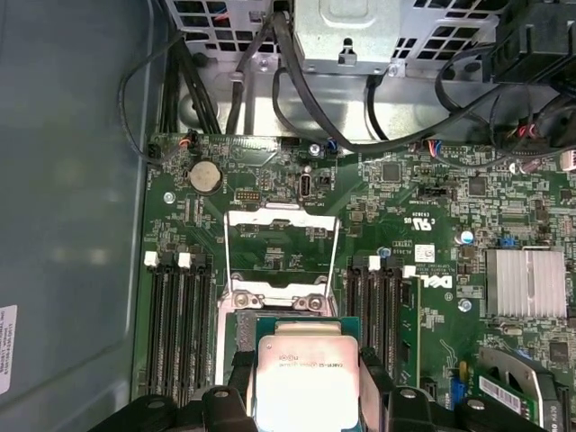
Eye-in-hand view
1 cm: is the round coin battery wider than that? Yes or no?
Yes.

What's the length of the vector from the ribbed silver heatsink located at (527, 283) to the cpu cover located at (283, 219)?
Around 15.8 cm.

